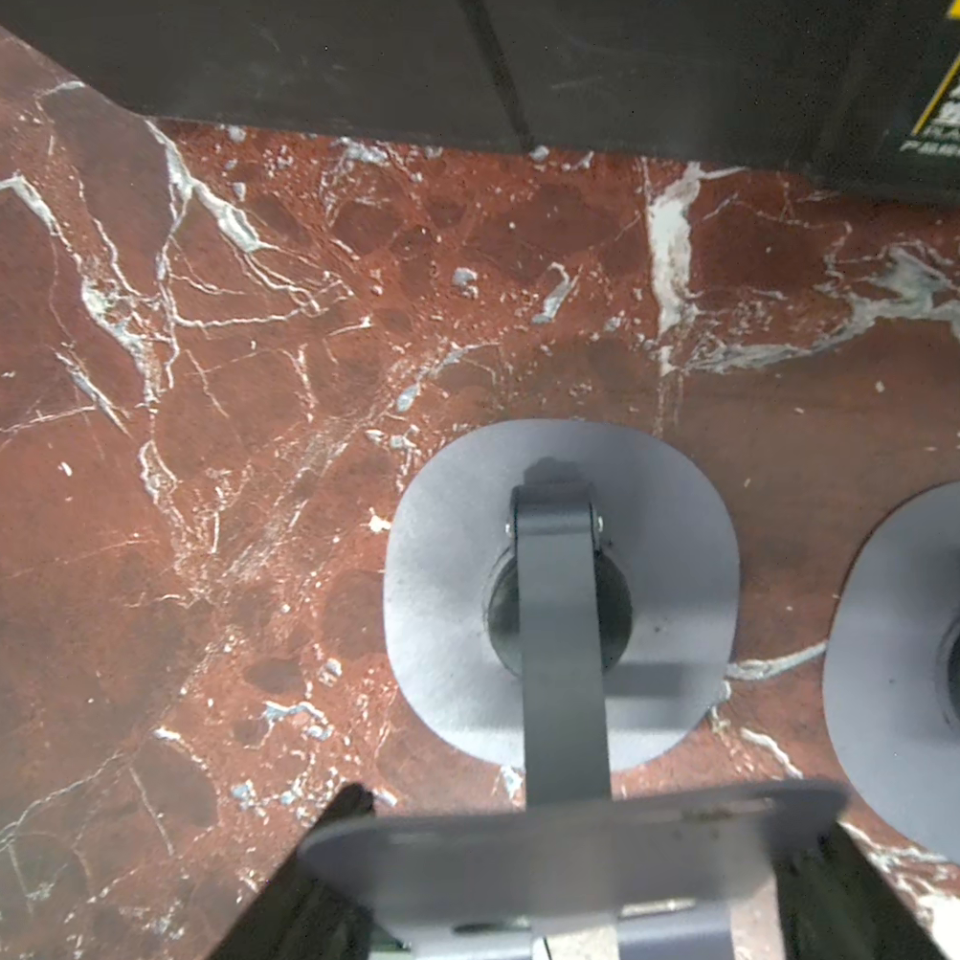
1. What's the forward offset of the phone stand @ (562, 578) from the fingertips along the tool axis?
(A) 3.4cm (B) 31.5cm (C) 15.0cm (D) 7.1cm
A
